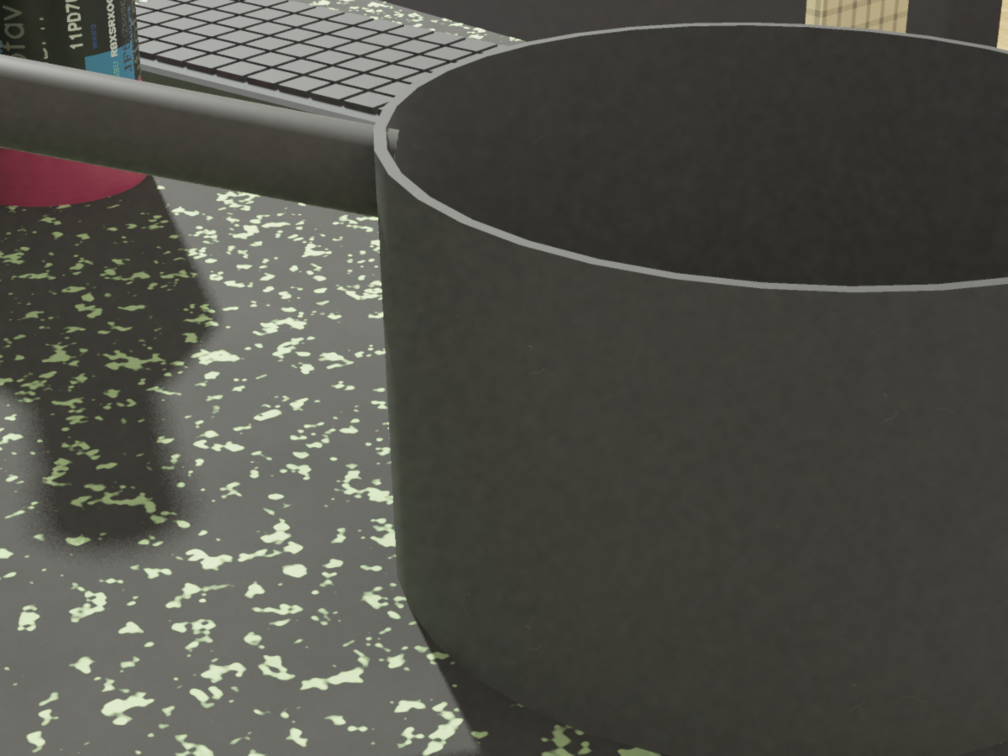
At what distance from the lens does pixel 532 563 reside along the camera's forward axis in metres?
0.420

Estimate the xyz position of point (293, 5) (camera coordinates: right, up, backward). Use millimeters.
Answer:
(-105, 186, -951)

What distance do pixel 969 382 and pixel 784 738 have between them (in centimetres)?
9.1

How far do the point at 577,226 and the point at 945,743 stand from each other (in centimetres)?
19.9

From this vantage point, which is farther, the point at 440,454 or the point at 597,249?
the point at 597,249

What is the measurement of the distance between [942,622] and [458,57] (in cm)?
51.6

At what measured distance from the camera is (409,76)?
84.3 centimetres

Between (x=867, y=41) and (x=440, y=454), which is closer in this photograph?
(x=440, y=454)

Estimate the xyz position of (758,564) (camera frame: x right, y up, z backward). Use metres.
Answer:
(0.053, -0.039, -0.395)

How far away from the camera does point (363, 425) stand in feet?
1.867

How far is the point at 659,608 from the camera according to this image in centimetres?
40.6

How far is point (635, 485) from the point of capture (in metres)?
0.396

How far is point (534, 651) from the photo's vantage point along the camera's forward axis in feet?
1.411

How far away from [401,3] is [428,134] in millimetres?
2916

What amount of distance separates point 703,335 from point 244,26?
1.924 ft

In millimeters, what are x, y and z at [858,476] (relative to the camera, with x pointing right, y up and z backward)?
(72, -20, -385)

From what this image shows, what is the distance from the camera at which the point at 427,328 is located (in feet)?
1.390

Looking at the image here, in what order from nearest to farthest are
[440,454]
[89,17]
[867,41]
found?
1. [440,454]
2. [867,41]
3. [89,17]

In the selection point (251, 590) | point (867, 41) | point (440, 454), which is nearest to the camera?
point (440, 454)

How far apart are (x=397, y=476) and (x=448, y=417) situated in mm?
48

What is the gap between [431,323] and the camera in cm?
42.2

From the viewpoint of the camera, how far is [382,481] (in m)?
0.537

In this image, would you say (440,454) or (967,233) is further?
(967,233)
